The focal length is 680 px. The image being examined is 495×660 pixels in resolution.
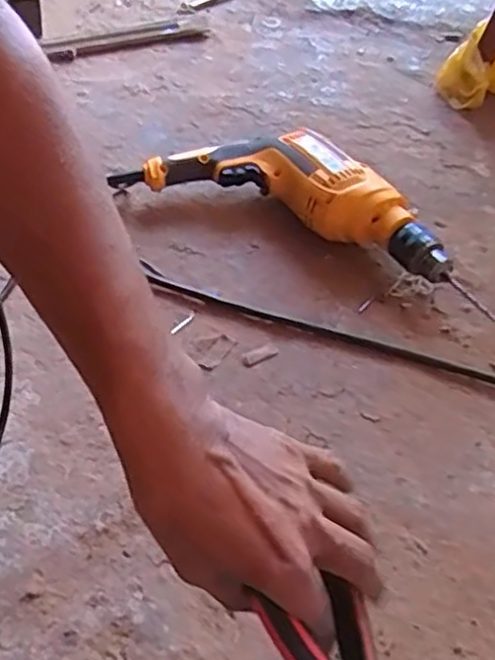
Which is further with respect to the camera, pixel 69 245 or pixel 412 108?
pixel 412 108

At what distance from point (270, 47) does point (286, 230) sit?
1.373 feet

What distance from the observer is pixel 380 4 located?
3.681 ft

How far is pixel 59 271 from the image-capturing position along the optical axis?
313 mm

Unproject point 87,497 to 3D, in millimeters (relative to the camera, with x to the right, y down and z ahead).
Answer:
(-119, 120, 503)

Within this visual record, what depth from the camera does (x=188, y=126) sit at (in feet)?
2.735

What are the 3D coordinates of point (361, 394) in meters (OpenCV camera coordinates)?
(0.092, 0.050, 0.601)

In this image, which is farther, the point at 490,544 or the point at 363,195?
the point at 363,195

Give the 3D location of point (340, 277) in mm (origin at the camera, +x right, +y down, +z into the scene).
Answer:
(89, -56, 693)

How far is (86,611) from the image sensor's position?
0.458 meters

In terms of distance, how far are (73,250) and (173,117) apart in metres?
0.585

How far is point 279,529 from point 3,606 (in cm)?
23.2

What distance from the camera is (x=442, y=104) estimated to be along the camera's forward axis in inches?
36.91

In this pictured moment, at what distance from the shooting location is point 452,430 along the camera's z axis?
0.587 meters

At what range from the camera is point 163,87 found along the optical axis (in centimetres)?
89.6

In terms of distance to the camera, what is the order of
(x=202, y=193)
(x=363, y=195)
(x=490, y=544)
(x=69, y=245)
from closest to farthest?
1. (x=69, y=245)
2. (x=490, y=544)
3. (x=363, y=195)
4. (x=202, y=193)

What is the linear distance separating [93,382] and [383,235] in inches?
16.88

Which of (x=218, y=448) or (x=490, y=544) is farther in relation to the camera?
(x=490, y=544)

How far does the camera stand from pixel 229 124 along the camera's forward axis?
33.61 inches

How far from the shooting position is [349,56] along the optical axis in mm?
1013

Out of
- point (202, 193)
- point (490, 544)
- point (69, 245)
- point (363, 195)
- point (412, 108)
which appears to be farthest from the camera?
point (412, 108)

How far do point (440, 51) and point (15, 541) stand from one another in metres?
0.924

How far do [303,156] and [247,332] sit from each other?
0.204 metres
